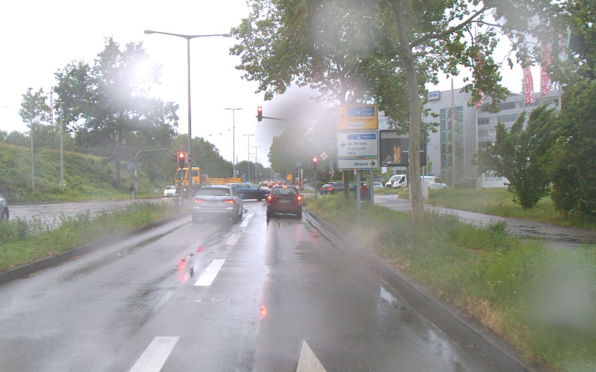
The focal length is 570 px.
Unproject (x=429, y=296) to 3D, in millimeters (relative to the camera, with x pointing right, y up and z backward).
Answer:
(1700, -1366, -7385)

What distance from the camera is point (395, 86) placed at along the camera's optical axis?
27.0 m

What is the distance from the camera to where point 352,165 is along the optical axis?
88.3 ft

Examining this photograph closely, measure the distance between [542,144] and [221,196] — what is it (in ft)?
49.0

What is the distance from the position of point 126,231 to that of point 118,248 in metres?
2.86

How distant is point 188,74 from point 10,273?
27226 mm

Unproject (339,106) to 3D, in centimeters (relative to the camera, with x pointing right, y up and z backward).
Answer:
(194, 359, -2692)

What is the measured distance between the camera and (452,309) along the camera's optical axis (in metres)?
6.53

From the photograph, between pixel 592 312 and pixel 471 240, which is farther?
pixel 471 240

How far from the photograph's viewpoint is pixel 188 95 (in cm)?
3489

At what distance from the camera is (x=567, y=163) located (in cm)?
2071

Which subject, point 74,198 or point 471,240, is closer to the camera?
point 471,240

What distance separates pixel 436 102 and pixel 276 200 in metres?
8.47

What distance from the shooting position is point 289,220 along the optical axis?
26960mm

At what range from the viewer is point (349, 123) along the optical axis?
26.9 metres

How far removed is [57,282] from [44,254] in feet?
3.25

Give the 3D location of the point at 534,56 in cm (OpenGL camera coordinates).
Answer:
(642, 336, -1553)

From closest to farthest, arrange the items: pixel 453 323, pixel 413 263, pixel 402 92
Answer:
pixel 453 323, pixel 413 263, pixel 402 92

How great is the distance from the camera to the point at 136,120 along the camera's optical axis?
3103 inches

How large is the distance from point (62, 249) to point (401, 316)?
1819cm

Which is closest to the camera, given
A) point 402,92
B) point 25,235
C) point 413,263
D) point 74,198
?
point 413,263

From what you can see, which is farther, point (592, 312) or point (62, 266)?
point (62, 266)

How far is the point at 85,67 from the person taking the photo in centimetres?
7835
